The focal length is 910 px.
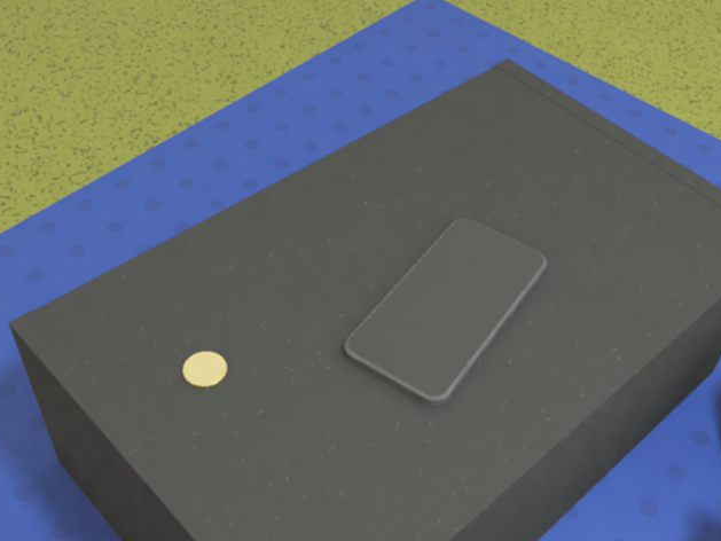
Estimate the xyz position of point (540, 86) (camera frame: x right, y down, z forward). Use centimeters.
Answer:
(14.9, -15.2, 75.4)

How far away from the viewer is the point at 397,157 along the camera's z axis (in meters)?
0.68

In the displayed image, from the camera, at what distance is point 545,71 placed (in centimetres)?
105.1

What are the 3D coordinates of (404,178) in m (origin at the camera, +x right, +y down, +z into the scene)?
(0.032, -0.067, 0.666)

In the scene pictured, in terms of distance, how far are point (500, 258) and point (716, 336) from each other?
0.645 feet

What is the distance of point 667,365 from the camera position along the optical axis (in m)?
0.61

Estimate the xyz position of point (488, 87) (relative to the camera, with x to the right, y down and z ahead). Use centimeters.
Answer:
(10.6, -15.0, 75.0)

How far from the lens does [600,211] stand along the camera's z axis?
653mm

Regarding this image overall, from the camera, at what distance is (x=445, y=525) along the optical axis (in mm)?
477

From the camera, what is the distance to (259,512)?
47.7 centimetres

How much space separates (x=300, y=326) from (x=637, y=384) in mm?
217

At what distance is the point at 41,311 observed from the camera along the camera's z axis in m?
0.56

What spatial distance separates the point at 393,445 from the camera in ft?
1.67

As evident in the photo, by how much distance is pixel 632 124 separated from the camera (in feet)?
3.25
